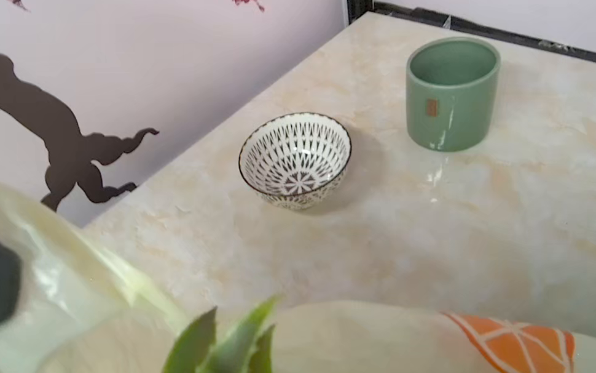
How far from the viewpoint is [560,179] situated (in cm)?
44.3

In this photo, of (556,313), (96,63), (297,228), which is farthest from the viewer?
(96,63)

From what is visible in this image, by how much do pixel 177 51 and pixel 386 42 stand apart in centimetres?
30.0

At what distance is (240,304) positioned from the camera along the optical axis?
0.397 metres

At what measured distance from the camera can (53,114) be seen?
0.465 m

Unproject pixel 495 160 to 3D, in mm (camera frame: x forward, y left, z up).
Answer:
(469, -185, 25)

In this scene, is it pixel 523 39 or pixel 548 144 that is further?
pixel 523 39

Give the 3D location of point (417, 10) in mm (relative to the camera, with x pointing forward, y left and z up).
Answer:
(690, -170, 251)

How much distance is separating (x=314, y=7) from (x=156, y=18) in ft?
0.908

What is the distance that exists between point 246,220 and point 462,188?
8.47 inches

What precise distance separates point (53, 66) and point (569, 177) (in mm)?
543

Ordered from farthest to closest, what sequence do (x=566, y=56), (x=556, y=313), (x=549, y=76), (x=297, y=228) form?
(x=566, y=56) → (x=549, y=76) → (x=297, y=228) → (x=556, y=313)

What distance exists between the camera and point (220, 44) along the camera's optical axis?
0.592 m

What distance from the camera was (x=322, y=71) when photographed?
24.47 inches

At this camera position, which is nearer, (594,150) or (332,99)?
(594,150)

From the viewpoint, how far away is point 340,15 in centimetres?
73.1

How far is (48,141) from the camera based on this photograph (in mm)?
474

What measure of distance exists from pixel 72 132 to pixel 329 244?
35.0 centimetres

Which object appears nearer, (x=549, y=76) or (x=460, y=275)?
(x=460, y=275)

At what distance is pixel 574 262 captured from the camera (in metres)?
0.388

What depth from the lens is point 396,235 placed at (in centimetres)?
42.6

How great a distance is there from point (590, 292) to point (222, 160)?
1.204ft

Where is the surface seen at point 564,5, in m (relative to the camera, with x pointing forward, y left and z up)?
(0.564, -0.294, 0.195)
